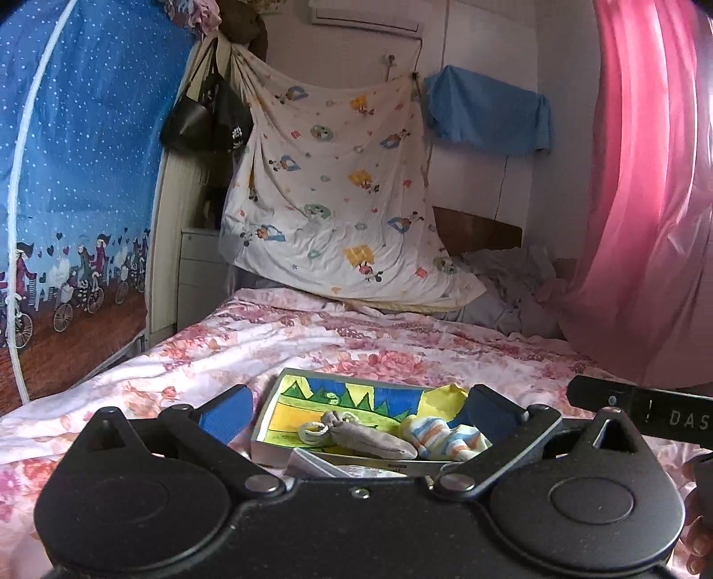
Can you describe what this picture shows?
A black gripper points at a shallow box holding some small fabric items, with a hanging cartoon-print sheet, a wall-mounted air conditioner and draped cloths in the room behind.
Where along the depth axis is the cartoon-print sheet located at (x=339, y=201), counting from the camera? Say it as you would aloud.
Five feet.
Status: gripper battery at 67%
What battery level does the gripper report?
The gripper battery is at 67%.
The spot located at (x=370, y=439) and the shallow box located at (x=268, y=417): which of them is farther from the lens?
The shallow box.
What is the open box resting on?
It is resting on a bed with a floral cover.
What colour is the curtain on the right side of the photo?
The curtain on the right is pink.
